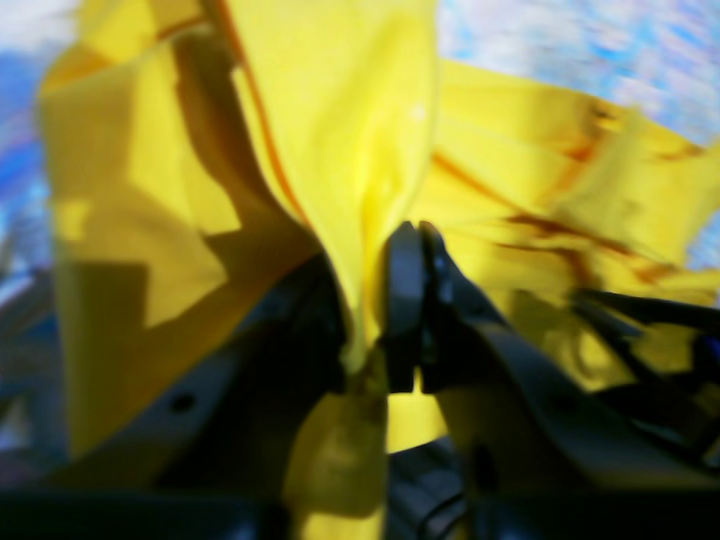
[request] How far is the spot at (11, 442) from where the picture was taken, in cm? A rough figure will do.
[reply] 15 cm.
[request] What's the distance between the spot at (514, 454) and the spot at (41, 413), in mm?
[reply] 164 mm.
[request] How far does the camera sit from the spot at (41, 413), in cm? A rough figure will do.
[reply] 15 cm.
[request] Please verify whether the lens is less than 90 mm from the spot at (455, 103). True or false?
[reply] False.
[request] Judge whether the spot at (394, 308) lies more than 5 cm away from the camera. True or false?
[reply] True.
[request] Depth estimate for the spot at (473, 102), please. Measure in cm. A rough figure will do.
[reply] 23 cm.
